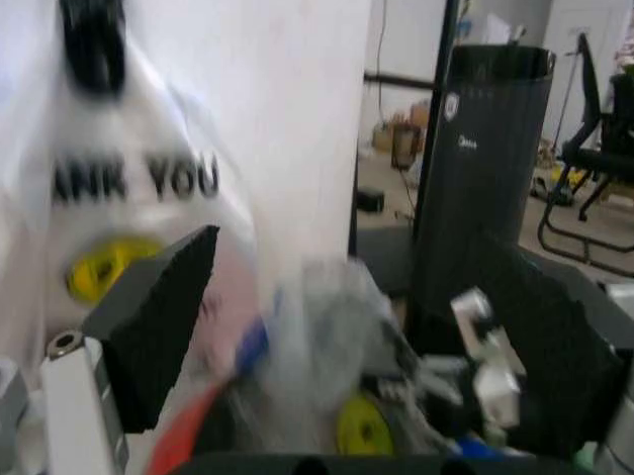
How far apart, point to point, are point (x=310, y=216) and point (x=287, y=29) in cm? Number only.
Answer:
26.6
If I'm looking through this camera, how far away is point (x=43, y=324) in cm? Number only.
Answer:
35.5
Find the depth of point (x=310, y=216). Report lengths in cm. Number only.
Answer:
67.3
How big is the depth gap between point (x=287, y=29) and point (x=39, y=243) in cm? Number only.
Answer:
25.2
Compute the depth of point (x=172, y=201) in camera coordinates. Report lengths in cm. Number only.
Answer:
39.3
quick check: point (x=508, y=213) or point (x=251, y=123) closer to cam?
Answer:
point (x=251, y=123)
